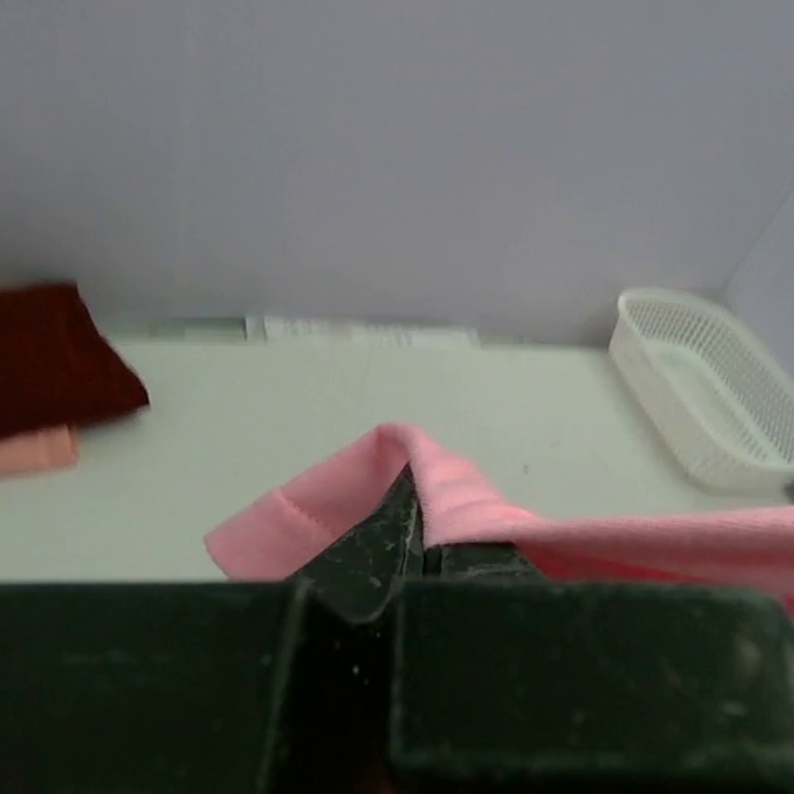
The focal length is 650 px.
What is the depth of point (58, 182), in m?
0.618
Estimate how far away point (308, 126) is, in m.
0.658
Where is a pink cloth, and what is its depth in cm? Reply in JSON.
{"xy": [43, 450], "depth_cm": 55.1}
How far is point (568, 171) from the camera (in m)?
0.803
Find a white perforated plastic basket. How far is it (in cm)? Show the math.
Location: (738, 425)
Endpoints: (626, 294), (788, 481)
Apparent size = √((788 - 626)² + (481 - 294)²) = 247 px
Actual size ≈ 34.4 cm
Depth = focal length · actual size / apparent size = 650 · 34.4 / 247 = 90.5 cm
